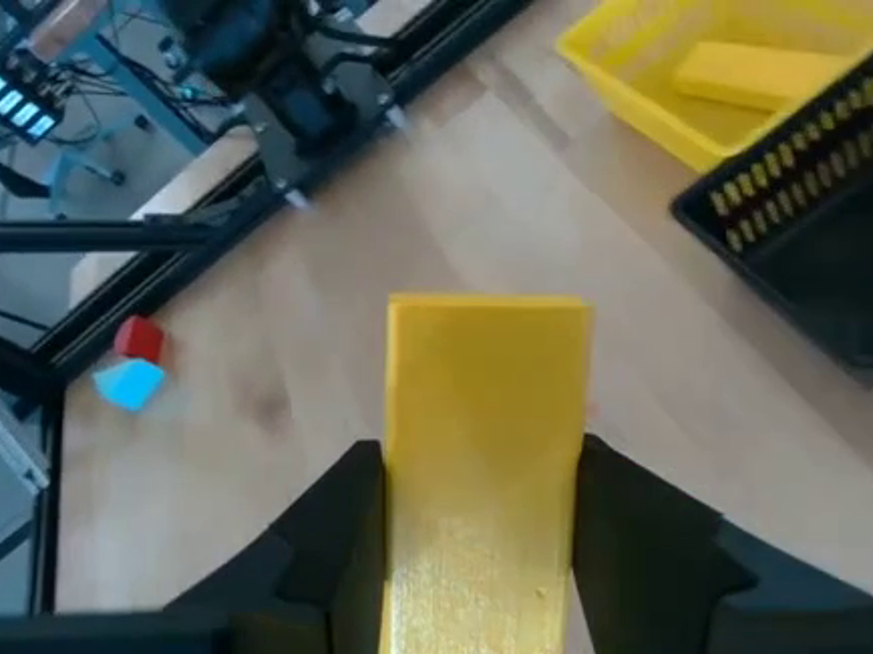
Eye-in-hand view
Q1. In the picture, if the red block at pixel [141, 339] slid a little to the left, would the sideways gap between the red block at pixel [141, 339] and the yellow block at pixel [489, 353] widen?
a. yes
b. no
A1. a

Q2. If the red block at pixel [141, 339] were picked up and set down right beside the yellow block at pixel [489, 353], would it have moved mostly away from the camera or toward the camera?
a. away from the camera
b. toward the camera
A2. b

Q3. To put a marker next to the yellow block at pixel [489, 353] on the side nearest the teal block at pixel [127, 383], should it go on the left or right of the yellow block at pixel [489, 353] in the photo?
a. left
b. right
A3. a

Q4. To hold on to the teal block at pixel [127, 383] with a single half-width crop, which side should I cut away, left or right?
a. right
b. left
A4. a

Q5. Assuming they are the same real size, which would fill less of this camera's frame, the red block at pixel [141, 339] or the yellow block at pixel [489, 353]?
a. the red block
b. the yellow block
A5. a

